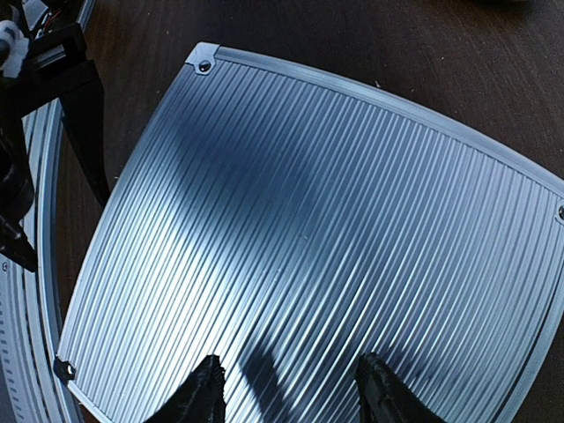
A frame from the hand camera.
deeper of the spot at 323,327 and the spot at 163,201: spot at 163,201
the spot at 163,201 → the spot at 323,327 length (cm): 8
viewer distance to the spot at 178,263 (cm): 11
the spot at 177,344 depth (cm): 11
depth to the spot at 509,77 (cm): 16
the spot at 512,241 distance to camera (cm): 9
the spot at 215,85 camera range (cm): 13
